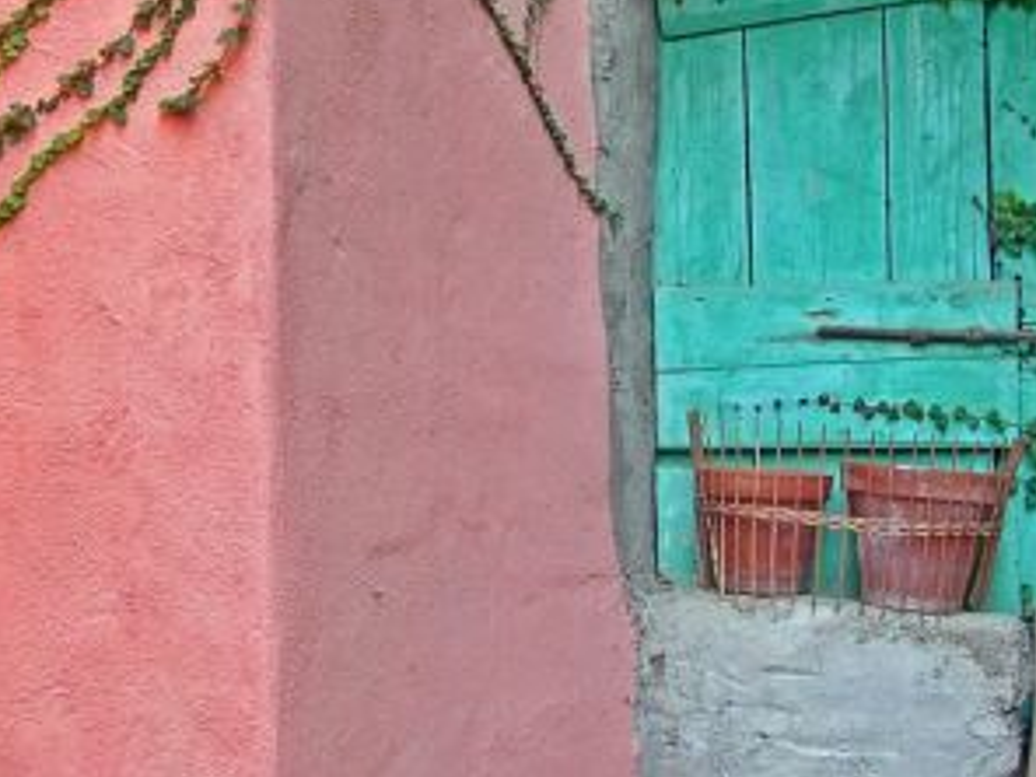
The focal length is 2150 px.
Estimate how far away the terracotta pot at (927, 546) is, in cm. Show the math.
Edge pixels: (843, 481), (1012, 481)
Actual size ~ 29.3 cm
Size in pixels = 1012 - 843 = 169 px
Depth = focal length * actual size / size in pixels = 2150 * 29.3 / 169 = 372.8 cm
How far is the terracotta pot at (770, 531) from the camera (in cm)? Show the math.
Edge pixels: (694, 490), (830, 490)
Actual size ~ 24.1 cm
Size in pixels = 830 - 694 = 136 px
Depth = focal length * actual size / size in pixels = 2150 * 24.1 / 136 = 381.0 cm
